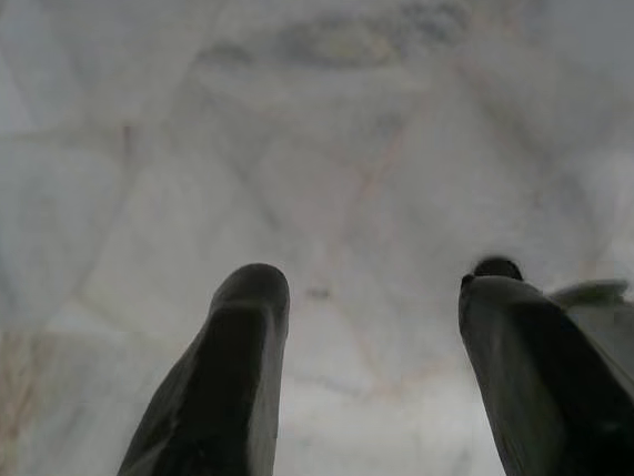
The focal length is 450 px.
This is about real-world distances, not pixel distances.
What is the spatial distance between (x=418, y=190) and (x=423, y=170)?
2.9 cm

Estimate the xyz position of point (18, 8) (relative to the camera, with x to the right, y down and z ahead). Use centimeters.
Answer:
(-56.7, -43.7, 88.2)

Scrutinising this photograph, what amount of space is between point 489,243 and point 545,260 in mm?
78

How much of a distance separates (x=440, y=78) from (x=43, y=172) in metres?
0.720

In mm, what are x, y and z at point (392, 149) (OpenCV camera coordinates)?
(107, -125, 636)

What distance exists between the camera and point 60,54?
85.7 cm

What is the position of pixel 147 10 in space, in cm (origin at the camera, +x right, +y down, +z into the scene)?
(-28.7, -38.6, 77.7)

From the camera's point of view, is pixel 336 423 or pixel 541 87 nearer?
pixel 541 87

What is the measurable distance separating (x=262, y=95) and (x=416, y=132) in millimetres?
233

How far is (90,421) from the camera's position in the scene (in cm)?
78.5

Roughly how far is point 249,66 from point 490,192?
39.5 centimetres

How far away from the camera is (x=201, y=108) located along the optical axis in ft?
2.301

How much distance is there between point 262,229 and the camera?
2.218ft

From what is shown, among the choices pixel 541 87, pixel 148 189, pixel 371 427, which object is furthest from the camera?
pixel 148 189

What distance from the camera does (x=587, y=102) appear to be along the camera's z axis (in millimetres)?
585

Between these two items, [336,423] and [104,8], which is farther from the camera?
[104,8]

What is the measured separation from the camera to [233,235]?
0.686m

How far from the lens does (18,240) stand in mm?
852

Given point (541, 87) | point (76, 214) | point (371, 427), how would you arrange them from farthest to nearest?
point (76, 214), point (371, 427), point (541, 87)

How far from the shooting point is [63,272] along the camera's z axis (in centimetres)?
81.7

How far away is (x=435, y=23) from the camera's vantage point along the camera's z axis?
623mm

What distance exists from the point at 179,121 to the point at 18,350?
51.2cm
